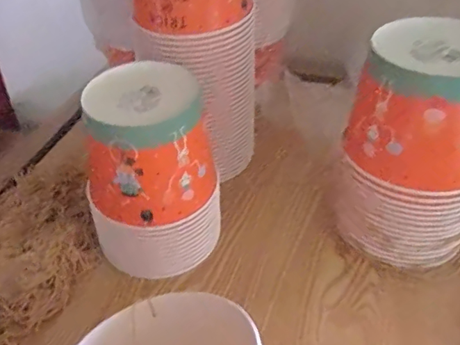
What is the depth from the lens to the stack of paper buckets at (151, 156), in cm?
57.5
